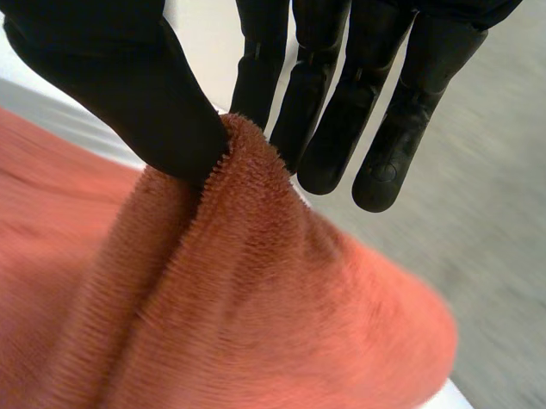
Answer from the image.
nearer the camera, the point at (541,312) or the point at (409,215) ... the point at (541,312)
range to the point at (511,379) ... 21 inches
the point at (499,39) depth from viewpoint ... 23 inches
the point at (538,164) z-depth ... 21 inches
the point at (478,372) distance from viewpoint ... 22 inches
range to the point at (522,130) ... 22 inches
